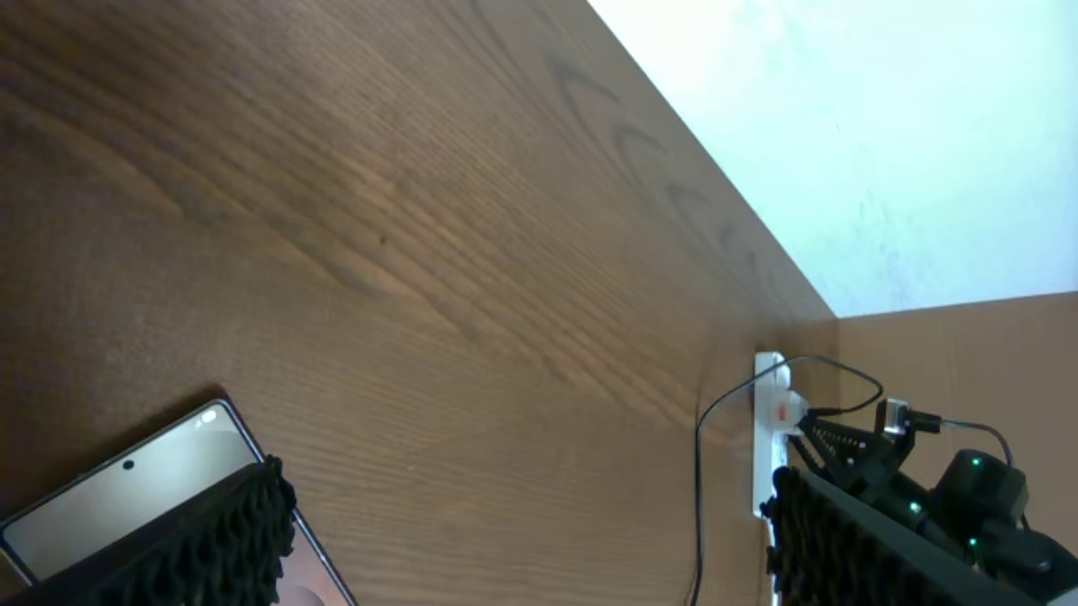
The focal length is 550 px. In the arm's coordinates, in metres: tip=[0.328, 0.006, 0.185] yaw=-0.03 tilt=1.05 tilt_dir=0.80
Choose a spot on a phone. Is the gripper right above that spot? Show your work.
Phone: at (204, 446)
Spot straight below the gripper: (171, 460)
Error right in the image ≈ 0.011 m
Error up in the image ≈ 0.005 m
Image right, in the arm's axes = (cos(yaw), sin(yaw)) = (cos(-0.03), sin(-0.03)) = (1.000, -0.030)
Image up, in the arm's axes = (-sin(yaw), cos(yaw)) = (0.030, 1.000)
Move = error right * image right + error up * image up = 0.011 * (1.000, -0.030) + 0.005 * (0.030, 1.000) = (0.011, 0.005) m
New position = tip + move = (0.328, 0.006) + (0.011, 0.005) = (0.339, 0.011) m
Length of the move = sqrt(0.011^2 + 0.005^2) = 0.012 m
Lined up (within 0.02 m)? 0.012 < 0.02, so yes
